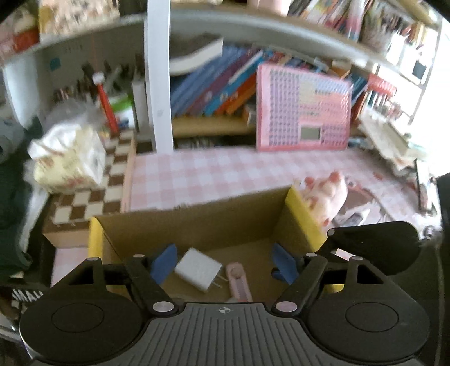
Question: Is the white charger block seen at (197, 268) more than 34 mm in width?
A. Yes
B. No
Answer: A.

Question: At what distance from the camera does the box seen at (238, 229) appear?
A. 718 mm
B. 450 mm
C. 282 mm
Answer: C.

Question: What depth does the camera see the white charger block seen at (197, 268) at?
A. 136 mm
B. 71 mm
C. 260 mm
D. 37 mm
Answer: C.

